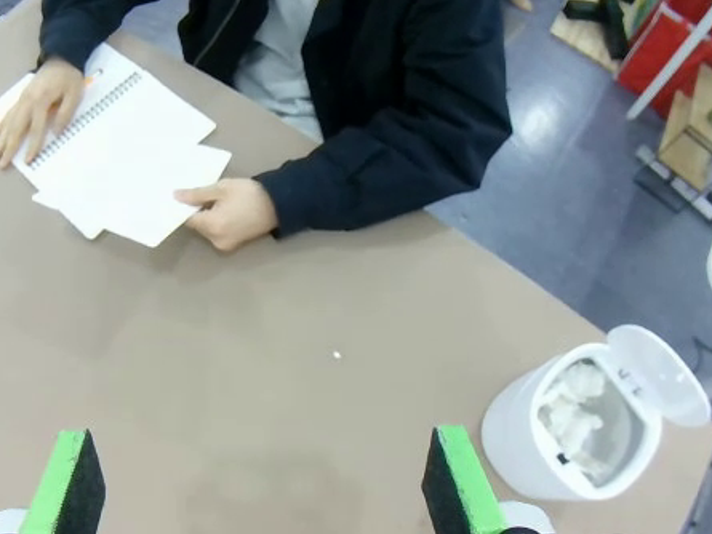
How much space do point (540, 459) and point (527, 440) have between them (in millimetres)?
21

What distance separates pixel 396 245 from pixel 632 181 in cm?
155.2

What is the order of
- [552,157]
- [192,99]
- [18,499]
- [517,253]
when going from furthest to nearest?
[552,157] > [517,253] > [192,99] > [18,499]

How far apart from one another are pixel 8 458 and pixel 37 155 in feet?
1.23

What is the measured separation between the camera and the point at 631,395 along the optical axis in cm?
51.1

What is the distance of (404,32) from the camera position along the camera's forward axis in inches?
25.10

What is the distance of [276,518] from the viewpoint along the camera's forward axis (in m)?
0.55

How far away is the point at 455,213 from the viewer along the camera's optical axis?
1.73 meters

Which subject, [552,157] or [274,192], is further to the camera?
[552,157]

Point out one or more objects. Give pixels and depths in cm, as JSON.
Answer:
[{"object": "table", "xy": [202, 386], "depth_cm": 58.6}, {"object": "open bin", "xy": [509, 445], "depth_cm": 53.2}]

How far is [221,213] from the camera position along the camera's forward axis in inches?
23.44

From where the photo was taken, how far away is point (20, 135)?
2.098 feet

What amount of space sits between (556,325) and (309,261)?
29.8 centimetres

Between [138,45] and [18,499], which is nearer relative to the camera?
[18,499]

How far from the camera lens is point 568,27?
2129mm

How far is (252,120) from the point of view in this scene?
71.1 centimetres

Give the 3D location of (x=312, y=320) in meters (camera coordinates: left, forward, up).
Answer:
(0.046, 0.627, -0.058)

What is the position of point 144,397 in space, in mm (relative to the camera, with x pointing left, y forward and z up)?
(221, 574, -136)
